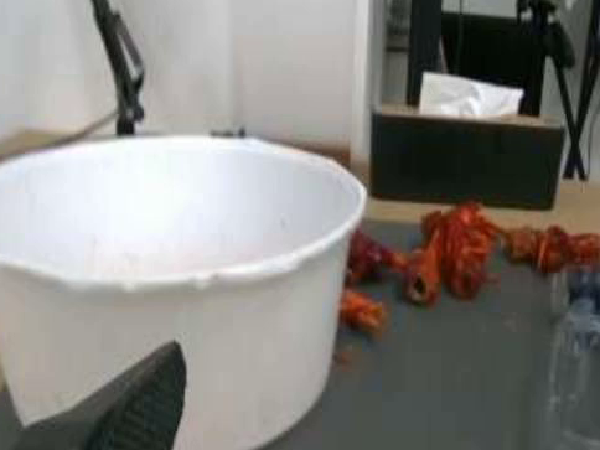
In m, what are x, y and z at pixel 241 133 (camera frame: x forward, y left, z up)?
(0.849, 0.076, 0.092)

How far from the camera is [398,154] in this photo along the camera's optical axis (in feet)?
2.295

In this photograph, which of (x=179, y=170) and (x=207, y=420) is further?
(x=179, y=170)

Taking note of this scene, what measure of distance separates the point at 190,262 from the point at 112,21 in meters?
0.392

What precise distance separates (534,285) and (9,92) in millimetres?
759

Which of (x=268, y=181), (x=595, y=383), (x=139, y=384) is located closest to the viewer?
(x=139, y=384)

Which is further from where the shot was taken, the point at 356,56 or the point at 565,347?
the point at 356,56

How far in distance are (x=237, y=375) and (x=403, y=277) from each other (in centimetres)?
24.2

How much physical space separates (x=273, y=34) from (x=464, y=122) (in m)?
0.276

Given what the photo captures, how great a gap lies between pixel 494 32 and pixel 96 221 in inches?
95.10

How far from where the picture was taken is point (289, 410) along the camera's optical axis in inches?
13.34

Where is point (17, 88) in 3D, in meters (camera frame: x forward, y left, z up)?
(0.920, 0.392, 0.142)

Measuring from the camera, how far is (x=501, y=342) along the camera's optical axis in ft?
1.415

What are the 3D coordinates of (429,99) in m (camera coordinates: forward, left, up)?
(0.740, -0.162, 0.115)

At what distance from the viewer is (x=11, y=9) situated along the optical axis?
2.935 feet

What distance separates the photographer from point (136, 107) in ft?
2.488

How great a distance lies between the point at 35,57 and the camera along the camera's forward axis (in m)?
0.906

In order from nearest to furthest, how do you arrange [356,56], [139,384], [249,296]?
[139,384] → [249,296] → [356,56]

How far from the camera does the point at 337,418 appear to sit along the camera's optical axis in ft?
1.167

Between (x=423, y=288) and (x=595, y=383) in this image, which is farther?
(x=423, y=288)

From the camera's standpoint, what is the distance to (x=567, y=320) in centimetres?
37.8

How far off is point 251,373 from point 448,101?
19.85 inches

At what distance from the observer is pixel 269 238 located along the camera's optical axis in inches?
17.90
